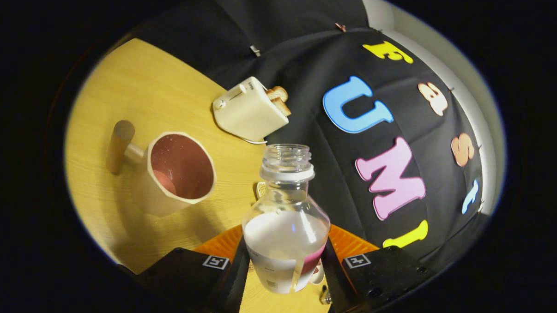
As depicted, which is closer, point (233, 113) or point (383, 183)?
point (233, 113)

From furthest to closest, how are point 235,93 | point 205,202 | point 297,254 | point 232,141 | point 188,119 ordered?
point 232,141
point 235,93
point 188,119
point 205,202
point 297,254

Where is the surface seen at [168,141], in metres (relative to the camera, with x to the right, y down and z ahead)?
(-0.114, -0.018, 0.126)

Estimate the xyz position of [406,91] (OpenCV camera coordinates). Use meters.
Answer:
(0.697, -0.427, 0.530)

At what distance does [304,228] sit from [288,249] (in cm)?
1.8

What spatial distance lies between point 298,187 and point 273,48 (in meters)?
1.108

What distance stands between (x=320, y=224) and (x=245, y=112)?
0.352 m

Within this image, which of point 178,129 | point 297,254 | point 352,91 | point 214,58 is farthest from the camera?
point 214,58

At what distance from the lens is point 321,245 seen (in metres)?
0.082

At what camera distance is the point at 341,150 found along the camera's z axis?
0.621 m

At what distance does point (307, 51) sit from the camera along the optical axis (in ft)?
2.449

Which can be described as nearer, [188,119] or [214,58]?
[188,119]

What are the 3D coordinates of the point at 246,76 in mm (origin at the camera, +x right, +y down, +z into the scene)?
(-218, -603, 850)

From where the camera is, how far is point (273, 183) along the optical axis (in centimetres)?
8.8

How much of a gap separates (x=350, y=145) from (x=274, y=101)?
40.7cm

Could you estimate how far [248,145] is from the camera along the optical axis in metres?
0.536

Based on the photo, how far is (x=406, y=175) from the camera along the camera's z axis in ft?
1.646

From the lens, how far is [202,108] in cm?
39.3

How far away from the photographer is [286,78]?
2.491 feet

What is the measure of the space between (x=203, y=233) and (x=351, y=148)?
2.071 ft

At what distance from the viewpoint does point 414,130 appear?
1.665 feet

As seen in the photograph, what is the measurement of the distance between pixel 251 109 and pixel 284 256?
36.4 centimetres

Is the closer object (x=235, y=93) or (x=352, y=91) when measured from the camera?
(x=235, y=93)
